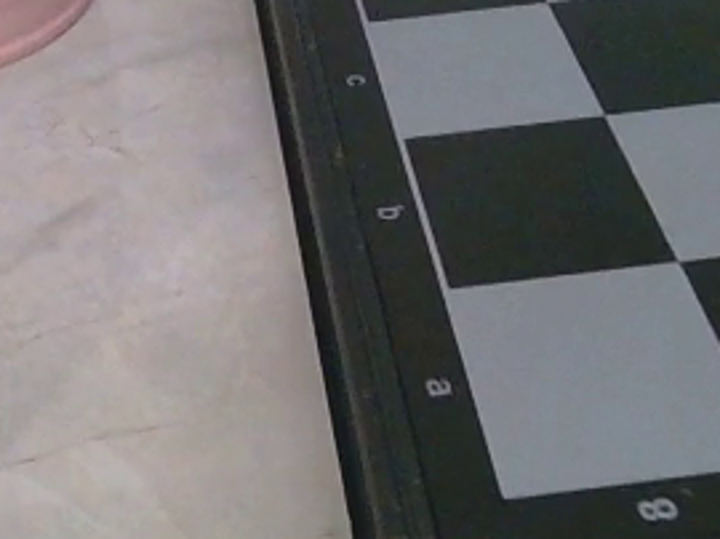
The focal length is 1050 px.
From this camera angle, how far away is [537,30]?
9.08 inches

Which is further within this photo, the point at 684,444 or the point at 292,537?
the point at 292,537

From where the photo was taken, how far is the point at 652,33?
23.0 cm

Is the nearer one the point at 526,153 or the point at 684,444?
the point at 684,444

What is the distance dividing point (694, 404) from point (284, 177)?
0.13 metres

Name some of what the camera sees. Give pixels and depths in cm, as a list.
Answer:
- chessboard (681, 78): 22.0 cm

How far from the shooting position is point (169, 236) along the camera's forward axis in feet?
0.80

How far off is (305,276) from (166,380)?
1.59 inches

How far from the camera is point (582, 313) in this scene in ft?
0.58

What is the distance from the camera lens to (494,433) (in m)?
0.16

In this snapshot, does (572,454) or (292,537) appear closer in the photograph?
(572,454)

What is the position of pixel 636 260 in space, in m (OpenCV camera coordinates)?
(0.047, -0.001, 0.184)

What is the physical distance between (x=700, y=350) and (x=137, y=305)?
119 mm

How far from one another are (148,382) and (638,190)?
0.10 meters

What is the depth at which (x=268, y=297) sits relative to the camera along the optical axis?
23.2cm

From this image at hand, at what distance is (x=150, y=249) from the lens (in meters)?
0.24

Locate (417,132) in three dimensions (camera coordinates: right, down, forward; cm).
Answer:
(1.1, -2.7, 20.7)

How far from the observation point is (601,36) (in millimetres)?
229
